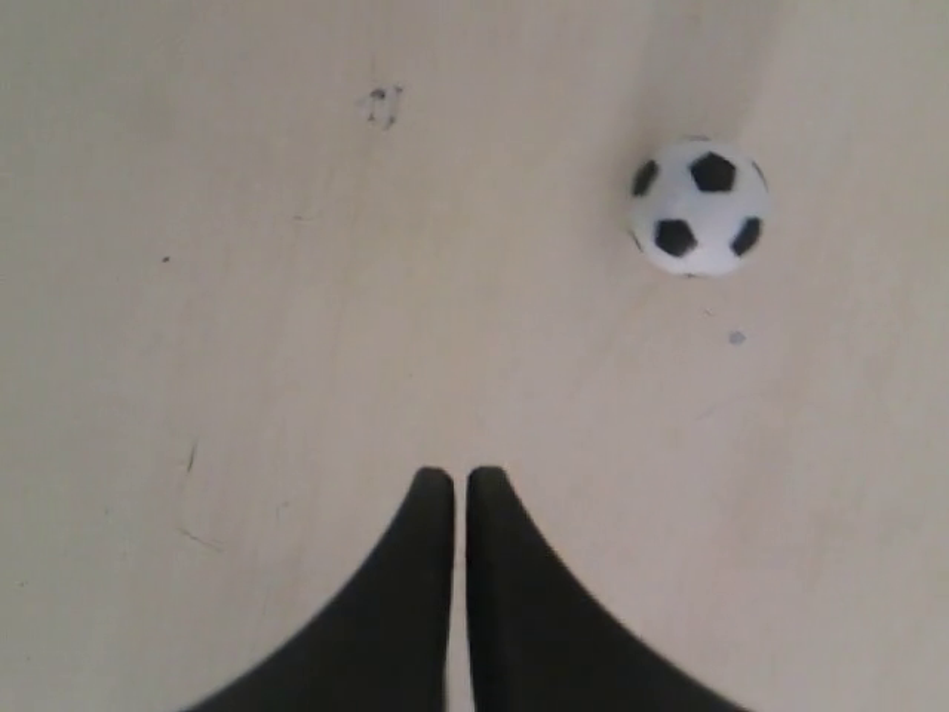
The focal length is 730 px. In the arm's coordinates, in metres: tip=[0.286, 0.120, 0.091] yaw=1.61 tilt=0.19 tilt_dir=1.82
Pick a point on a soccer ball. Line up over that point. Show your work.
Soccer ball: at (700, 208)
Where the gripper would land: (406, 335)
Offset right in the image: about 0.069 m
Offset up in the image: about 0.041 m
Image right, in the arm's axes = (cos(yaw), sin(yaw)) = (cos(1.61), sin(1.61)) = (-0.039, 0.999)
Image up, in the arm's axes = (-sin(yaw), cos(yaw)) = (-0.999, -0.039)
Move = offset right * image right + offset up * image up = 0.069 * (-0.039, 0.999) + 0.041 * (-0.999, -0.039) = (-0.044, 0.067) m
Target = tip + move = (0.286, 0.120) + (-0.044, 0.067) = (0.242, 0.187) m
Distance to move = sqrt((-0.044)^2 + 0.067^2) = 0.080 m
Lined up before moving (within 0.02 m)? 0.080 >= 0.02, so no
